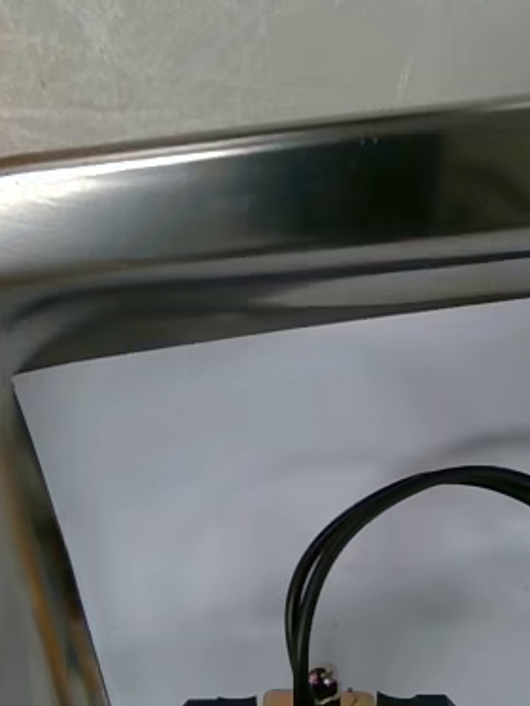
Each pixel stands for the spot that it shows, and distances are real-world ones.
(1) Tell me how far it is between the spot at 101,661 and the spot at 294,53.
Solution: ~0.096 m.
(2) Are the camera and the spot at 88,260 separated by more than 0.1 m?
Solution: No.
(3) Work out whether the spot at 474,540 or the spot at 44,277 is the more distant one.
Solution: The spot at 474,540.
(4) Of the spot at 294,53 and the spot at 101,661, which sits deeper in the scene?
Solution: The spot at 101,661.
(5) I want to know how far the spot at 396,458 is from the camera.
Solution: ~0.107 m.
(6) The spot at 298,67 is how far from the camera?
Solution: ~0.097 m.
(7) How much distance lies between the spot at 474,540 and the spot at 298,67, point to point?
Solution: ~0.072 m.
